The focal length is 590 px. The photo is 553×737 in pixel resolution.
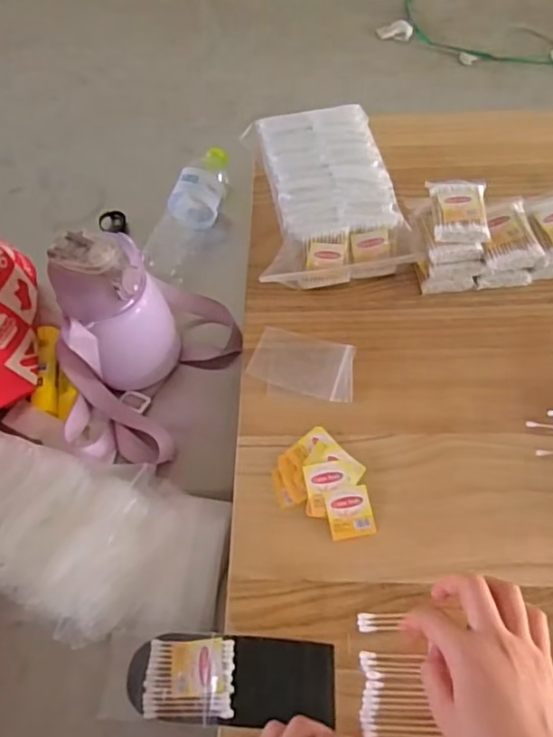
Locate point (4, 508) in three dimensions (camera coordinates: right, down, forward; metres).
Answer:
(-0.245, 0.126, 0.531)

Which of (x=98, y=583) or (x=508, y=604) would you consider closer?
(x=508, y=604)

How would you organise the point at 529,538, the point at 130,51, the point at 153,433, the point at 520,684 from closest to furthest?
1. the point at 520,684
2. the point at 529,538
3. the point at 153,433
4. the point at 130,51

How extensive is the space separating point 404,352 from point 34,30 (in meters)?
1.986

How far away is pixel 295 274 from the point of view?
0.633m

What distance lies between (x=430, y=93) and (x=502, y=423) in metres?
1.412

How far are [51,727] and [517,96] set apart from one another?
1803 mm

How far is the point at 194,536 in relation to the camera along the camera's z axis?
0.535m

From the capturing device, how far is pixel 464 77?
67.27 inches

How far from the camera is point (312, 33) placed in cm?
184.1

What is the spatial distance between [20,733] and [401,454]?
40.1 cm

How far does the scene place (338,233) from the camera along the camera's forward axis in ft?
1.985

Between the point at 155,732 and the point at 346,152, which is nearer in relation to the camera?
the point at 155,732

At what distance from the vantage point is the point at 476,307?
0.631 meters

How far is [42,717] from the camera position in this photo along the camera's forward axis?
490 millimetres

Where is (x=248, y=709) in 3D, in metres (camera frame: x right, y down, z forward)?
(-0.021, 0.261, 0.451)

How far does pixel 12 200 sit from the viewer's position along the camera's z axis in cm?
80.4

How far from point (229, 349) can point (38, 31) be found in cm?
185.4

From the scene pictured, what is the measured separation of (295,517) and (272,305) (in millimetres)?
242

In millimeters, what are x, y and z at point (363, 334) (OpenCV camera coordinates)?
(91, -36, 617)

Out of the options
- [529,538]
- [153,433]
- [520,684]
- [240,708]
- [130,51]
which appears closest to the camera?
[520,684]

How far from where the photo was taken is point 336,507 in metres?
0.521

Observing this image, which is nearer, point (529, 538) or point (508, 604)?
point (508, 604)
